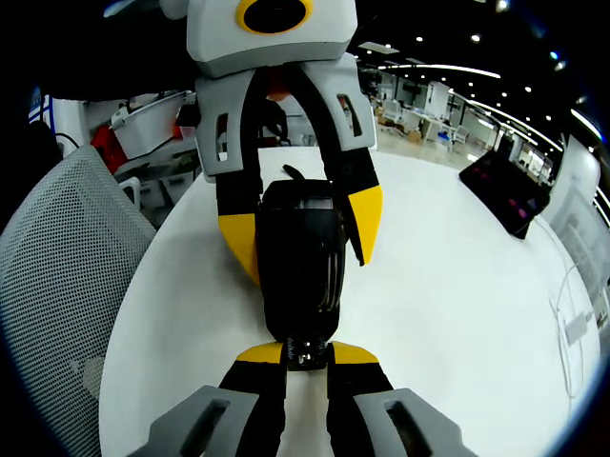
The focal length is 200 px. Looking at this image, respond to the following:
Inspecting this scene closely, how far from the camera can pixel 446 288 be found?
0.16 meters

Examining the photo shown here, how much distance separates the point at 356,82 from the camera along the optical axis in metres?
0.08

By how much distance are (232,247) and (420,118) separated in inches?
168.39

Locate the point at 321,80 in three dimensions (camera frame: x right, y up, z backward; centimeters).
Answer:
(0.8, 8.6, -8.1)

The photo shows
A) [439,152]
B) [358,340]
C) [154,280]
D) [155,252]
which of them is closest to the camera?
[358,340]

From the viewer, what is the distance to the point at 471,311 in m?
0.14

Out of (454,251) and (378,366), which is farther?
(454,251)

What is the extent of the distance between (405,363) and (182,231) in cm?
25.9

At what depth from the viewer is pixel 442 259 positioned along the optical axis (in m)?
0.19

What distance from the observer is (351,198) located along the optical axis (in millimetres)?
106

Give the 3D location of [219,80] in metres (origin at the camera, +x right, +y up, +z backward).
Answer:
(-0.047, 0.089, -0.076)

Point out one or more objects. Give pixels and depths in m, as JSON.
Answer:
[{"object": "end hook", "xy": [307, 360], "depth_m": 0.104}]

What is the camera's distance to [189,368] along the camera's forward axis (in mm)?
106

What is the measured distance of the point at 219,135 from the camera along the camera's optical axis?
90mm

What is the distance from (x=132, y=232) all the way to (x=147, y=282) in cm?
8.3

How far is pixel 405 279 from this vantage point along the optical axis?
0.17m

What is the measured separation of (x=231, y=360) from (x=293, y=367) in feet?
0.15

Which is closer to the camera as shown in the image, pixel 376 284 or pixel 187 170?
pixel 376 284
